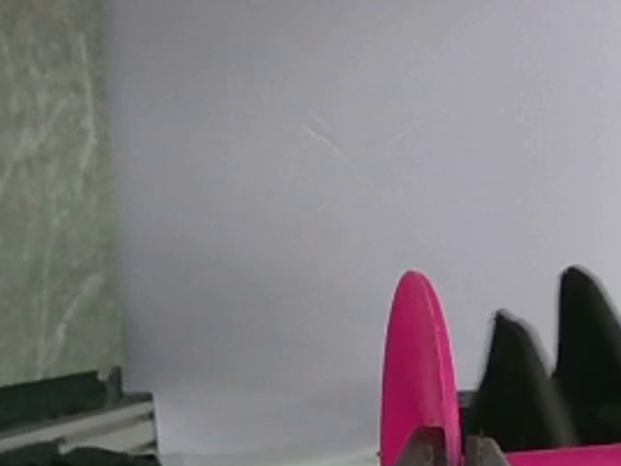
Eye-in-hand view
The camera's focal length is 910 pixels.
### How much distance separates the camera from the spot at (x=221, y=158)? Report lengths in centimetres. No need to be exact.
I'd say 94 cm.

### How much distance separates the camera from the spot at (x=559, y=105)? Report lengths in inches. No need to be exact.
Maybe 34 in.

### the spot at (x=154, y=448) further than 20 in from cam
Yes

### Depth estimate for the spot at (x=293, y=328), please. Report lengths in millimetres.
That's 921 mm.

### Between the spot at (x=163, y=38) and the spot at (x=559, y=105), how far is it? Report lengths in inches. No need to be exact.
approx 16 in

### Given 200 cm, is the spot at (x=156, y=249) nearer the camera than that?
Yes

